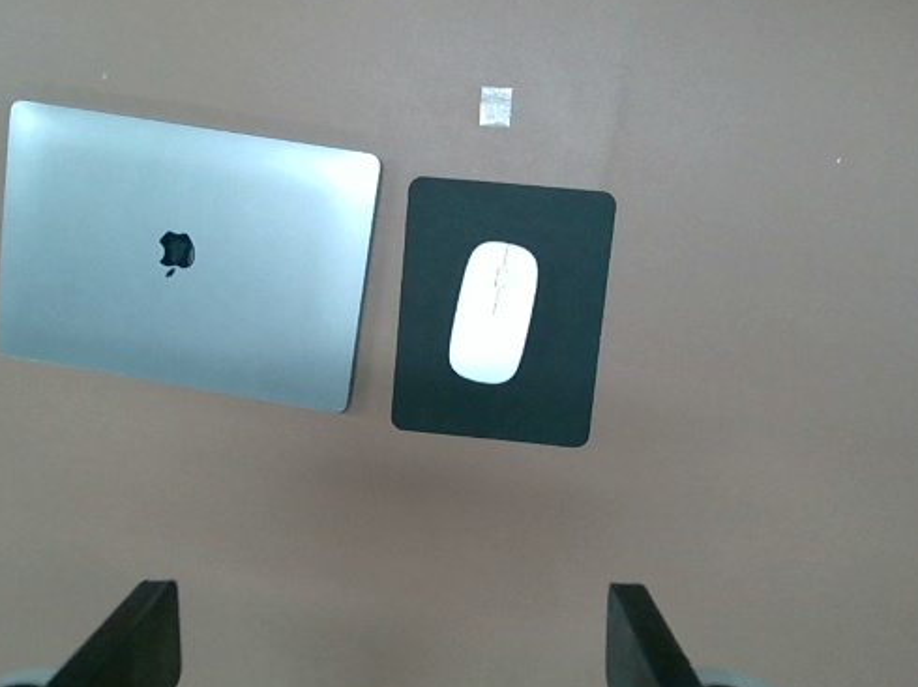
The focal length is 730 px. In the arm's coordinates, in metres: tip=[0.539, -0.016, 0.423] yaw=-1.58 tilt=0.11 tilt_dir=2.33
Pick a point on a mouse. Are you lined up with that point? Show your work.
Mouse: at (493, 313)
Going straight down, the gripper lands at: (471, 314)
Gap right in the image: about 0.018 m
Gap up in the image: about 0.001 m
Image right, in the arm's axes = (cos(yaw), sin(yaw)) = (cos(-1.58), sin(-1.58)) = (-0.009, -1.000)
Image up, in the arm's axes = (-sin(yaw), cos(yaw)) = (1.000, -0.009)
Move = gap right * image right + gap up * image up = 0.018 * (-0.009, -1.000) + 0.001 * (1.000, -0.009) = (0.001, -0.018) m
New position = tip + move = (0.539, -0.016) + (0.001, -0.018) = (0.540, -0.034) m
Distance to move = sqrt(0.001^2 + (-0.018)^2) = 0.018 m
Lined up (within 0.02 m)? 0.018 < 0.02, so yes
